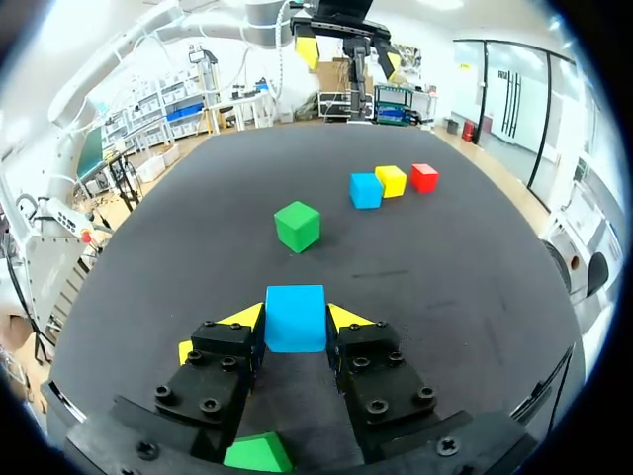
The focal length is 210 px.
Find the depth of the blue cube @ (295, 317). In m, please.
0.091 m.
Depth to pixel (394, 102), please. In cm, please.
326.3 cm.
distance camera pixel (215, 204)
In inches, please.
10.3 in.
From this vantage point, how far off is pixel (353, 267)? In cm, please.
17.4 cm.
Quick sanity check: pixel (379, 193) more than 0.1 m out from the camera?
Yes.
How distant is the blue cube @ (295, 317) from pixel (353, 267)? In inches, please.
3.8 in.
